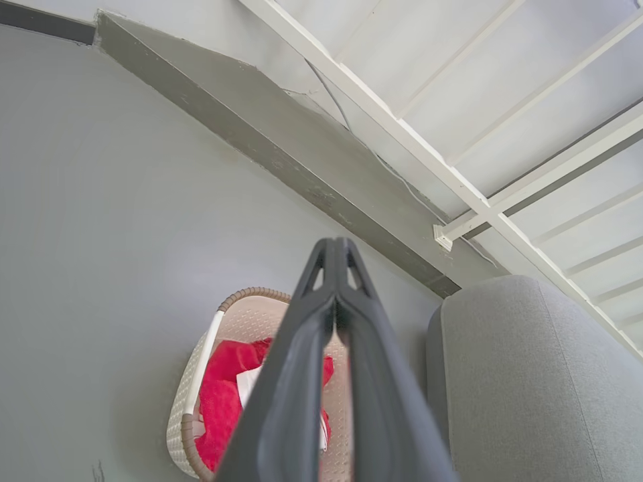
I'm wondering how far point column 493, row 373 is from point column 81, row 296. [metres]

About 0.627 metres.

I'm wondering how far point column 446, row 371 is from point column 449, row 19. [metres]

About 0.795 metres.

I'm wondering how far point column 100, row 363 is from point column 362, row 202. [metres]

About 0.608 metres.

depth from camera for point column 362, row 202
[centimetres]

About 80.9 centimetres.

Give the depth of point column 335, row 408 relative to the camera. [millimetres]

About 507 millimetres.

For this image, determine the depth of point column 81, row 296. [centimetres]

About 41.0 centimetres.

